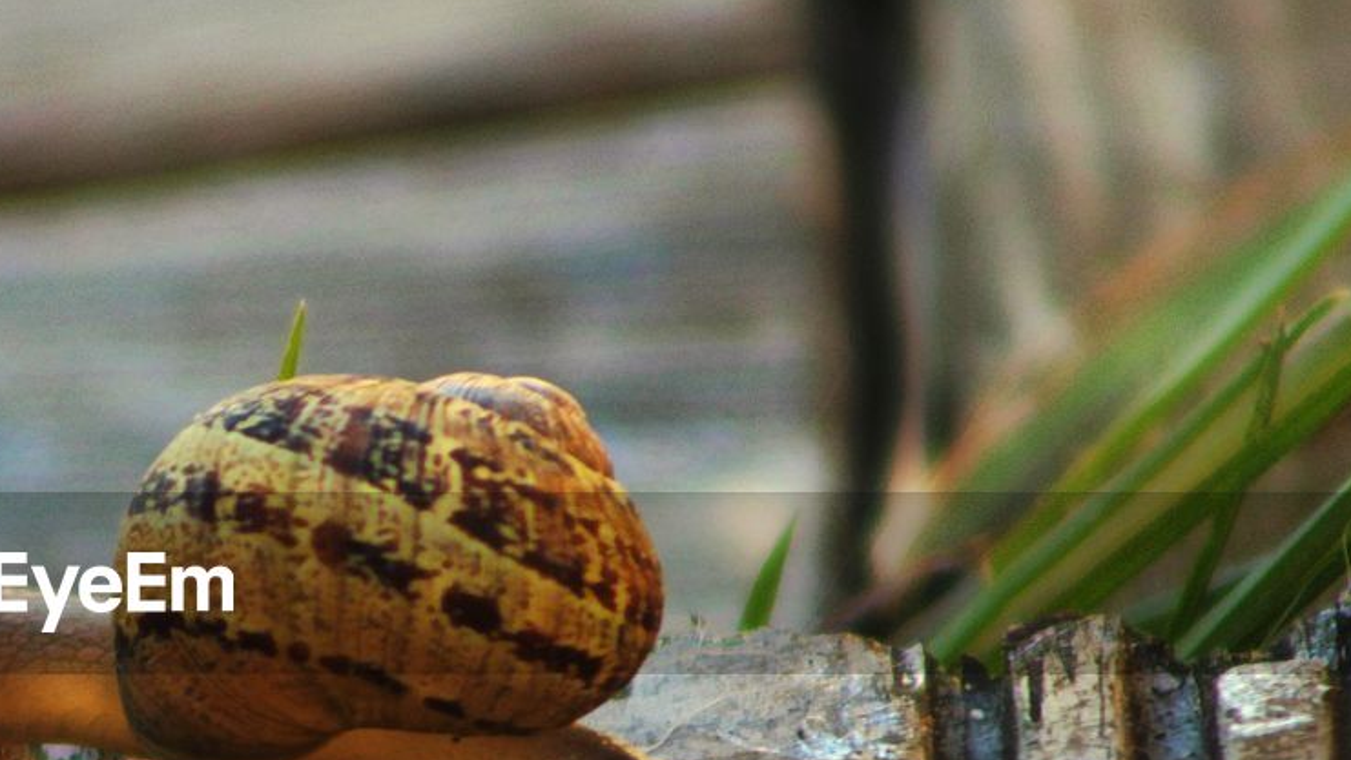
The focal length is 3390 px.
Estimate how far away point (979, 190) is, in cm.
24.4
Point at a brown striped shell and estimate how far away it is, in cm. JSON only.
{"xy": [387, 564], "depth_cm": 17.1}
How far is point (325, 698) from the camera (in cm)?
17.0
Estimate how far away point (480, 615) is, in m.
0.170
